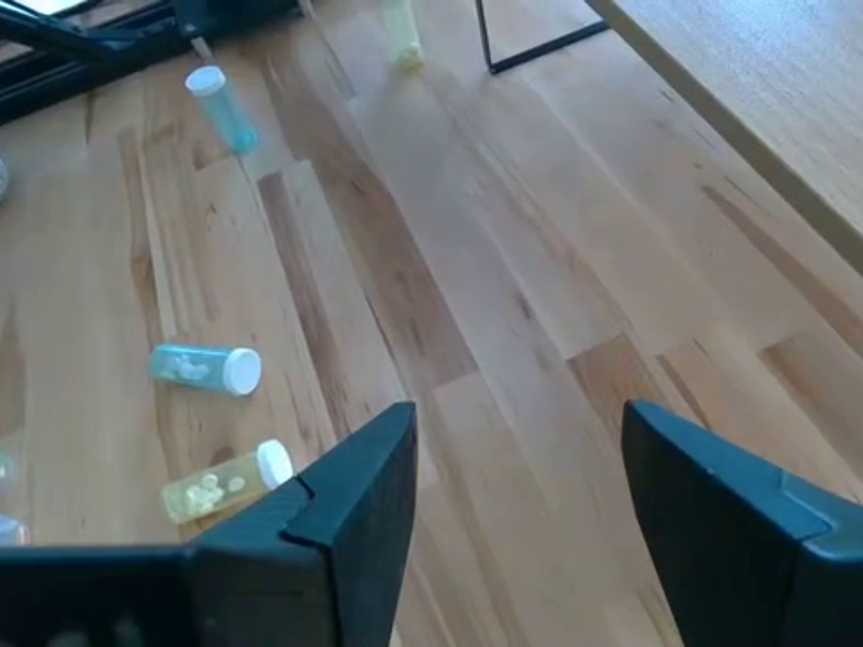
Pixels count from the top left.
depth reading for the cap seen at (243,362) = 33.6 centimeters
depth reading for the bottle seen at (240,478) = 31.1 centimeters
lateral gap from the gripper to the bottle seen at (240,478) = Left by 13.7 centimeters
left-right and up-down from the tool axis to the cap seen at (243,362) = Left by 14.4 centimeters / down by 8.3 centimeters
